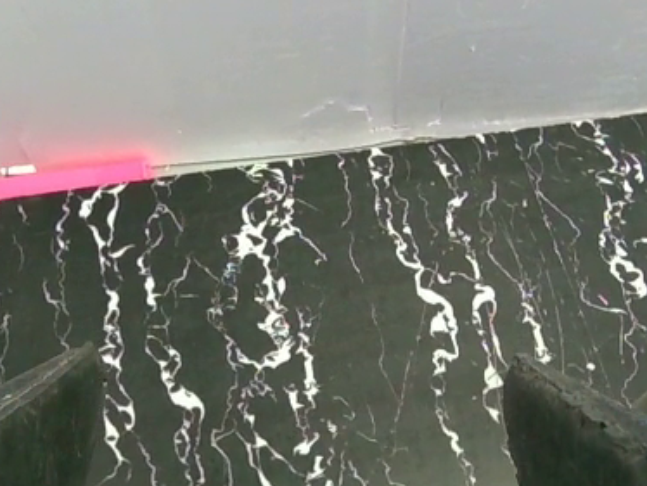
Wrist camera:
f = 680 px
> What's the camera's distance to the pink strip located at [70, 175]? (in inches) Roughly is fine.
26 in
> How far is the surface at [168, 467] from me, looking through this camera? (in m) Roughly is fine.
0.50 m
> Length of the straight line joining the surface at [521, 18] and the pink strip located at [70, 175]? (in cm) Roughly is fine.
44 cm
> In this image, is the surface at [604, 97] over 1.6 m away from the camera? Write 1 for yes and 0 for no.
0
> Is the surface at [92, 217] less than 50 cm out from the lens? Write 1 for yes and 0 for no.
0
